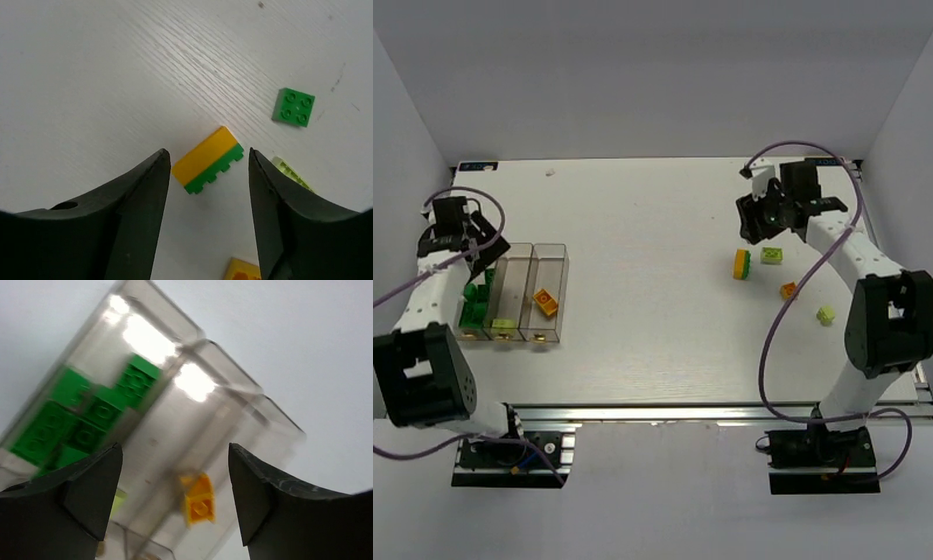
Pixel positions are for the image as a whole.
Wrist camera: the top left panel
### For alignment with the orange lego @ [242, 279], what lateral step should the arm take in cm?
right: 2.7cm

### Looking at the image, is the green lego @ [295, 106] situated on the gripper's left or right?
right

